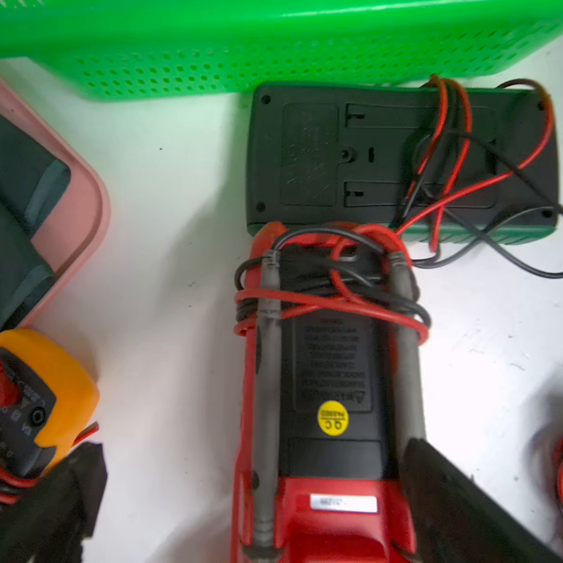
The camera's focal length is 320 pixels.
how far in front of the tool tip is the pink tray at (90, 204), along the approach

13.7 cm

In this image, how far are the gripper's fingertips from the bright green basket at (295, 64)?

17.6 cm

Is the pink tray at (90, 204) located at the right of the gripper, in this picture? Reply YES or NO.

NO

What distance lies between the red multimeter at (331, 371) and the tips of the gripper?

4.4 cm

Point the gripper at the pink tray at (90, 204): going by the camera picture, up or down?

Up

